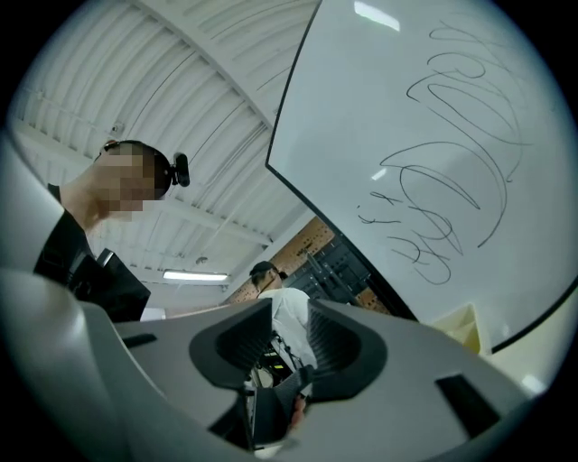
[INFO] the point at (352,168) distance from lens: 26.5 cm
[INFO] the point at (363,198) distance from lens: 26.0 cm
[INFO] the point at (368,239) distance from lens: 26.6 cm
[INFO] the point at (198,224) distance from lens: 188.5 cm
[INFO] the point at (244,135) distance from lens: 140.6 cm
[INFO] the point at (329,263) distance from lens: 155.0 cm
